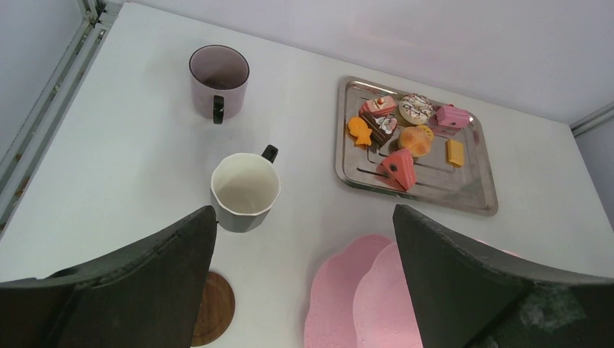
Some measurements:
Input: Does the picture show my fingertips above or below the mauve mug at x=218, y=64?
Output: below
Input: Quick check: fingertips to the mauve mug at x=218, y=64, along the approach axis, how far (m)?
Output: 0.388 m
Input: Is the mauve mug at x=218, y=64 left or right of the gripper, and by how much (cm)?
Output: 14.7 cm left
